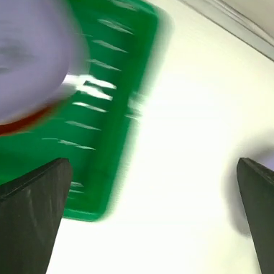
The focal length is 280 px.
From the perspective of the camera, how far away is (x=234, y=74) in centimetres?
42.4

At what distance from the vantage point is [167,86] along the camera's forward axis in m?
0.386

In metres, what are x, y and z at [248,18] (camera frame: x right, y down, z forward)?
(0.178, -0.188, 0.429)

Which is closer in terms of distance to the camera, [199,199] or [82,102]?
[82,102]

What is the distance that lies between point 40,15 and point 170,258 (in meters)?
0.358

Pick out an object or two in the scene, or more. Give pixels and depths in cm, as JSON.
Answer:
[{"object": "bin", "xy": [112, 137], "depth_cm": 33.3}]

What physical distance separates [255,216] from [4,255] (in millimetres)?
98

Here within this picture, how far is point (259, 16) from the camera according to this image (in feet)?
1.352

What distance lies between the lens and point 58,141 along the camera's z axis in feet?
1.116

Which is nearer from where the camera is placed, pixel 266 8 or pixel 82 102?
pixel 82 102

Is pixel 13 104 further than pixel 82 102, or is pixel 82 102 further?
pixel 82 102

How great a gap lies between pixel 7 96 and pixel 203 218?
1.048ft

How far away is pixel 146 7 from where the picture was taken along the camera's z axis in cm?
30.0

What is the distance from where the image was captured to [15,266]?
100mm

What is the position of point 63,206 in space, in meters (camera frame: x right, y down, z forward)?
(-0.036, 0.034, 0.145)

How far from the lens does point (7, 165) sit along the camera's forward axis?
1.065 feet

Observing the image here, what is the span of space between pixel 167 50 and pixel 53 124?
178 mm

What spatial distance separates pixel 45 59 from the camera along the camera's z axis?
28.1 centimetres
